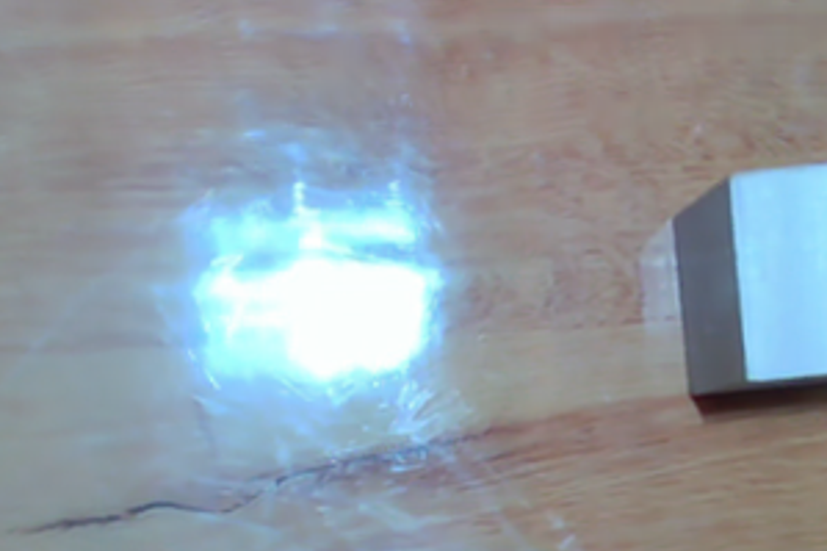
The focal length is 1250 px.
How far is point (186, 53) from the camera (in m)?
0.419
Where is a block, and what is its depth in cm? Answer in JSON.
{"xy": [809, 242], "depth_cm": 36.0}
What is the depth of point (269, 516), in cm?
41.7
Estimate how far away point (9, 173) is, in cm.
41.9
